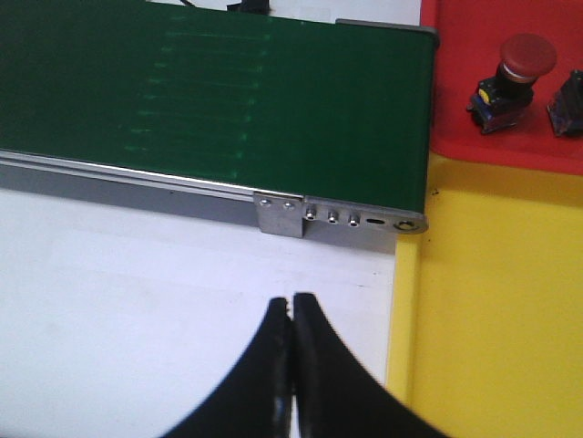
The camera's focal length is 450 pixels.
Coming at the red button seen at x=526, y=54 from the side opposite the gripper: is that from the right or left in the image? right
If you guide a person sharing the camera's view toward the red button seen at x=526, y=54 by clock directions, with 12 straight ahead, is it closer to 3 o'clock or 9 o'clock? 3 o'clock
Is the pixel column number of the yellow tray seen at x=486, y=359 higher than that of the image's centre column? yes
